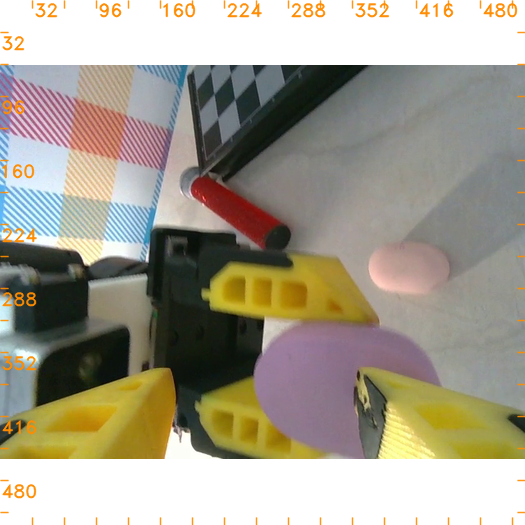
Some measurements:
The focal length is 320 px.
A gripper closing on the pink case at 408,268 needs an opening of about 0.042m.
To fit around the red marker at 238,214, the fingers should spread 0.038m.
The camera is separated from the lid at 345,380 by 0.099m.
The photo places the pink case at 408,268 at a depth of 0.251m.
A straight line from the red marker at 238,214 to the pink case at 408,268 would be 0.218m long.
